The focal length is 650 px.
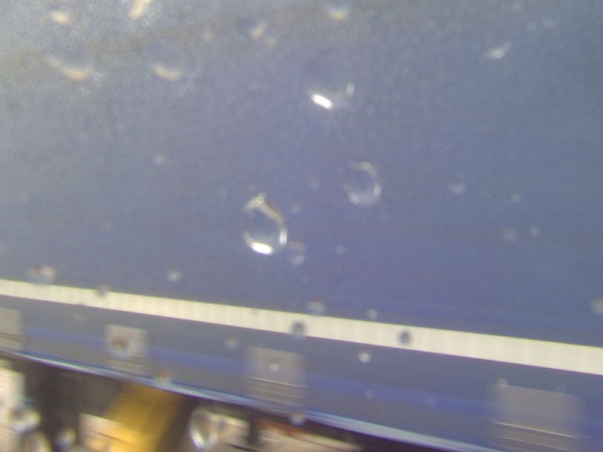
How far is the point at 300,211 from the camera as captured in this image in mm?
1439

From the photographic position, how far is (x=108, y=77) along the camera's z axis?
6.32 feet

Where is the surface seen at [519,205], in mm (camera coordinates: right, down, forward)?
(426, -39, 1256)

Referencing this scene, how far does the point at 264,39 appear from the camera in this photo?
1487 mm

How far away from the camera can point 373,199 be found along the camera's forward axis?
50.8 inches

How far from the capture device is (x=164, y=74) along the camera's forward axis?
1.61 m

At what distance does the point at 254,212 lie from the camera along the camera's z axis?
1.66 metres

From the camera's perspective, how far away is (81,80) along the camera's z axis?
1.99 m

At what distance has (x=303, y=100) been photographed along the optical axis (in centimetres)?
141

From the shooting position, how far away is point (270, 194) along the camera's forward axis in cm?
164
